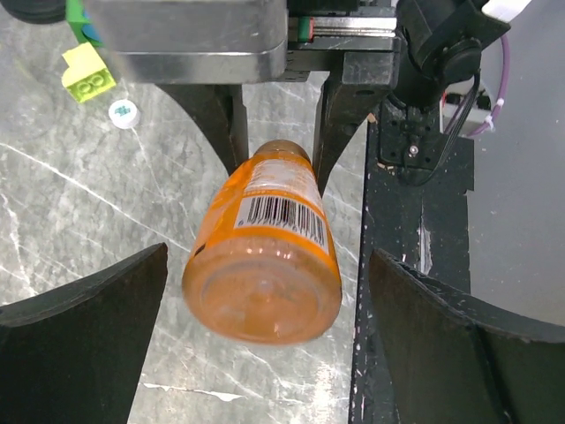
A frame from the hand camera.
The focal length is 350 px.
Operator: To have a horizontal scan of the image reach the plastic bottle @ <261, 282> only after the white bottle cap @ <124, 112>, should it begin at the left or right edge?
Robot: left
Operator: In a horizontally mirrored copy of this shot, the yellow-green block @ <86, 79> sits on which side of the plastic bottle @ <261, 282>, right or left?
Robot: right
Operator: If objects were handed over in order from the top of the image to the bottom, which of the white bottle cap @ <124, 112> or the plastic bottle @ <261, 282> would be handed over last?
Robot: the plastic bottle
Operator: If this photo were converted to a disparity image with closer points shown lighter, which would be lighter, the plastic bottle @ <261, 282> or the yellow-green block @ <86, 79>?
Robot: the plastic bottle
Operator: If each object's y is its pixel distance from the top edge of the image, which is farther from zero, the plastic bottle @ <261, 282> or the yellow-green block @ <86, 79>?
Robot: the plastic bottle
